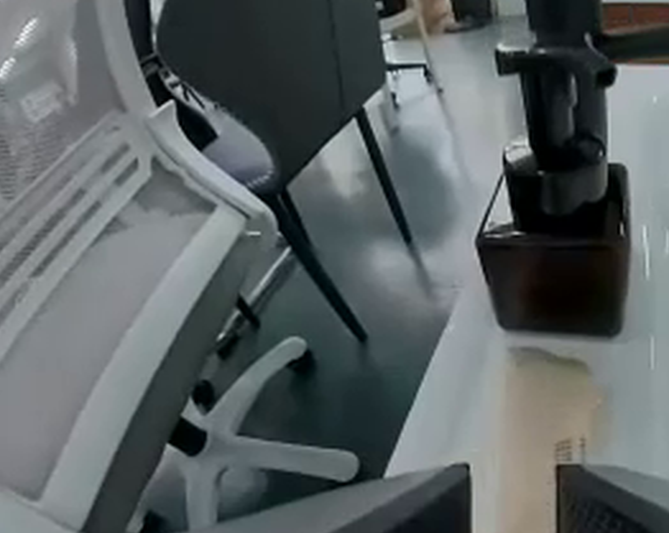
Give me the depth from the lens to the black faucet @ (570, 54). 0.105 meters.
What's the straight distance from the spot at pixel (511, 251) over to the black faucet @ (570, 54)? Estimated: 0.081 meters.
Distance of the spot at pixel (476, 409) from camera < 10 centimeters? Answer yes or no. No.
